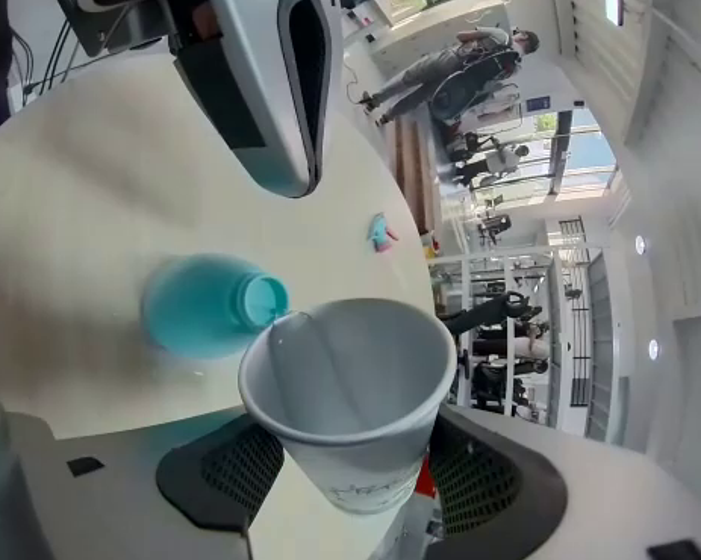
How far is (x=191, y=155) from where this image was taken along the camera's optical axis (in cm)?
19.2

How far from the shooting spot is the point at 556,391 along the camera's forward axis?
134.7 cm

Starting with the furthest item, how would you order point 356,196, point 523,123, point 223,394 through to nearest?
point 523,123 → point 356,196 → point 223,394

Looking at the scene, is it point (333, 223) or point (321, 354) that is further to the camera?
point (333, 223)

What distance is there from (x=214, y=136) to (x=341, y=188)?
0.739ft

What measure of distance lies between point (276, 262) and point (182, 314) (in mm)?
153

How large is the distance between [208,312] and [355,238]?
1.058 ft

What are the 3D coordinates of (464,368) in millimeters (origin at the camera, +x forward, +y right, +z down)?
(1664, 927, 714)

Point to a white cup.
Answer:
(344, 379)

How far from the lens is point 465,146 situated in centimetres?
401.3

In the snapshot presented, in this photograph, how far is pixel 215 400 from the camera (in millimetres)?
187

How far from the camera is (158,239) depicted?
6.55 inches

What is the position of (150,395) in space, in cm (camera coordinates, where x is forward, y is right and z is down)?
(14.2, -16.9, 9.5)

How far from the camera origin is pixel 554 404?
133.3 cm

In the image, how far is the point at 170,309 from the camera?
127 mm

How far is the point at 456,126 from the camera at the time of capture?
366.8 centimetres

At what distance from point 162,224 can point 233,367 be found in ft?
0.500

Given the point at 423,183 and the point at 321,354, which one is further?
the point at 423,183
